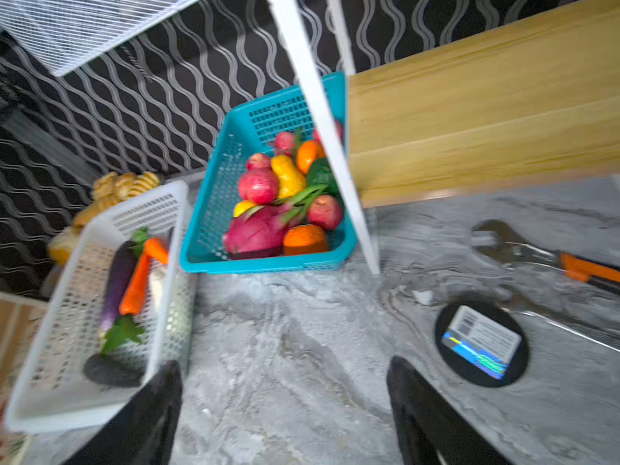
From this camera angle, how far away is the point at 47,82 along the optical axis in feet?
1.681

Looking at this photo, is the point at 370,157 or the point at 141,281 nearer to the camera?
the point at 370,157

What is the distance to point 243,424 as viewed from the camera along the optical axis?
0.338 m

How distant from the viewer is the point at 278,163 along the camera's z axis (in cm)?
43.7

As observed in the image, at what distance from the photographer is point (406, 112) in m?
0.284

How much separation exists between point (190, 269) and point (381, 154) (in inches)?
11.12

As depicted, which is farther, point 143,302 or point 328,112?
point 143,302

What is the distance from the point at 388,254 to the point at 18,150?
904 millimetres

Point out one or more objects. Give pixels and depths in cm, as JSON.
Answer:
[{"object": "wrench", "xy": [591, 273], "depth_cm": 29.9}]

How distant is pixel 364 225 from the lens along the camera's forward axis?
274 millimetres

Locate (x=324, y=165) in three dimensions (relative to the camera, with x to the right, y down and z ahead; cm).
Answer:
(2.0, -10.2, 42.0)

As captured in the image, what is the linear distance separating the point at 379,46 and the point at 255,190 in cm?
30.6

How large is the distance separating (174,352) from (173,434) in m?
0.334

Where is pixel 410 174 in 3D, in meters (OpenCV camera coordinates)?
(0.090, -0.050, 0.246)

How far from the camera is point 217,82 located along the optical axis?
501 millimetres

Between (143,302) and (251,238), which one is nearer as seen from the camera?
(251,238)

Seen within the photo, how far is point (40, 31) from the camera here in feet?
0.990

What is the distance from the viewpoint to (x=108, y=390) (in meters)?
0.418
